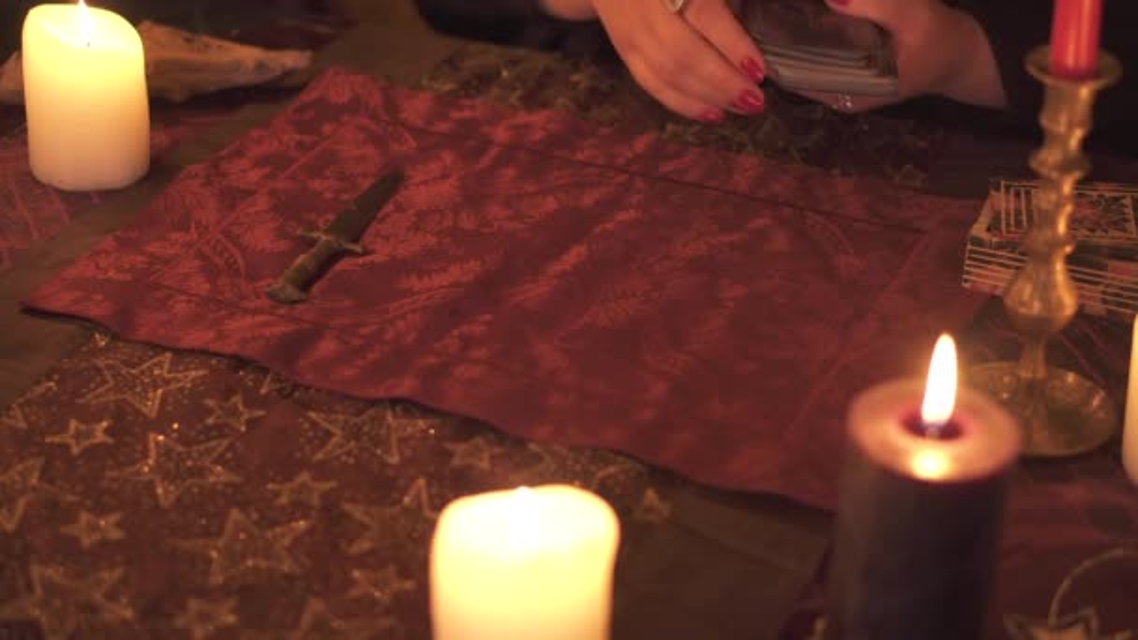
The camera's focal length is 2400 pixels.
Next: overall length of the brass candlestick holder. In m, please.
0.186m.
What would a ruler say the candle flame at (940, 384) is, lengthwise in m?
0.038m.
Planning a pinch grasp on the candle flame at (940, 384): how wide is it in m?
0.012m.
